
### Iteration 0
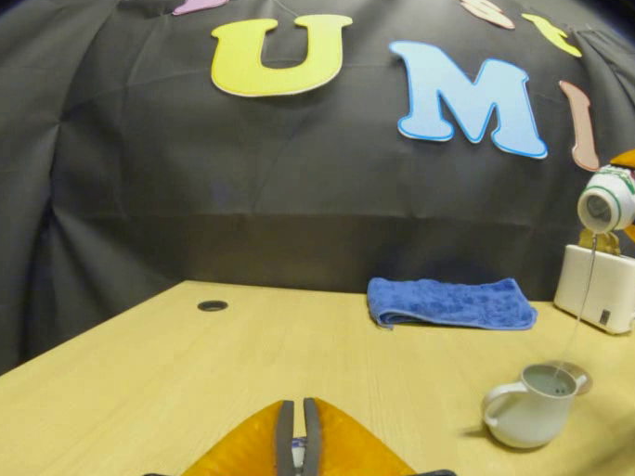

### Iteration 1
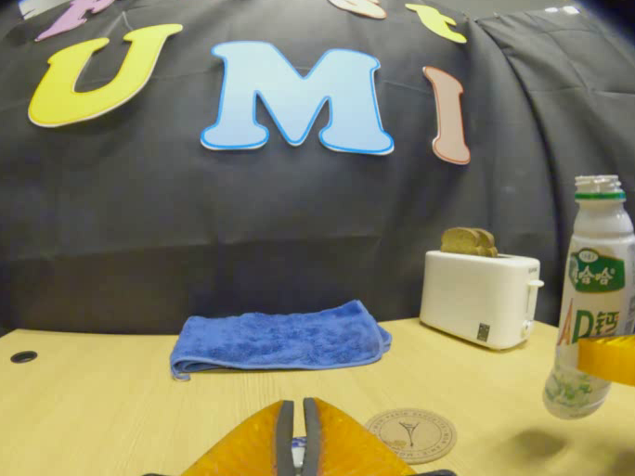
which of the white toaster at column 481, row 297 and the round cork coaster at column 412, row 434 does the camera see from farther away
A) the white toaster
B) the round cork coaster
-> A) the white toaster
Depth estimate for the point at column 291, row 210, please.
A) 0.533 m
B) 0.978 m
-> A) 0.533 m
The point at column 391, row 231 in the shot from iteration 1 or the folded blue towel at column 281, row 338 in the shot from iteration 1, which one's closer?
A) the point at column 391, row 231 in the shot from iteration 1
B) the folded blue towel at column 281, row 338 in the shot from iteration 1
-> B) the folded blue towel at column 281, row 338 in the shot from iteration 1
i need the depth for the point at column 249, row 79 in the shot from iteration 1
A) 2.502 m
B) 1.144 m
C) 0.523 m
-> C) 0.523 m
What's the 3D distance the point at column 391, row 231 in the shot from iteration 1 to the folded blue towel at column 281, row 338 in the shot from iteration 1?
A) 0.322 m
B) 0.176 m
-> A) 0.322 m
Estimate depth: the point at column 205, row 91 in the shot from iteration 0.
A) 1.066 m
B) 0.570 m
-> B) 0.570 m
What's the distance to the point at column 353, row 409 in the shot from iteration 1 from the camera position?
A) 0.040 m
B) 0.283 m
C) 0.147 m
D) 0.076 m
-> B) 0.283 m
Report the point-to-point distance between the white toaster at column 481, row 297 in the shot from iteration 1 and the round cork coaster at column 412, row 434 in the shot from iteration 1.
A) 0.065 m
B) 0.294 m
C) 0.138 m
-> B) 0.294 m
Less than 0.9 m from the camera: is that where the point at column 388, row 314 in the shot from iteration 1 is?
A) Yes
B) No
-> A) Yes
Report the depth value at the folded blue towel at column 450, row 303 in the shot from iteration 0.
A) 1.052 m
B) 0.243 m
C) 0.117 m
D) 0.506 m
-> D) 0.506 m
